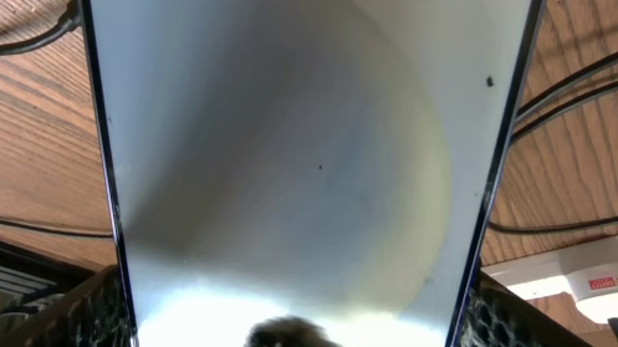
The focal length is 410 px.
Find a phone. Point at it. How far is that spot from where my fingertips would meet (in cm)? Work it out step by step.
Where the fingertips would meet: at (297, 289), depth ≈ 9.5 cm
Phone: at (309, 46), depth ≈ 6.9 cm
Ahead = object depth − fingertip depth = 6.9 − 9.5 = -2.6 cm
Right of the fingertips ≈ 0.2 cm
Down from the fingertips ≈ -5.1 cm
Straight-line distance = √(ahead² + right² + down²) = √((-2.6)² + 0.2² + (-5.1)²) = 5.7 cm
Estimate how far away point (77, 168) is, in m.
0.249
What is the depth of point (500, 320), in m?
0.075
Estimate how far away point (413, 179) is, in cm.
7.9
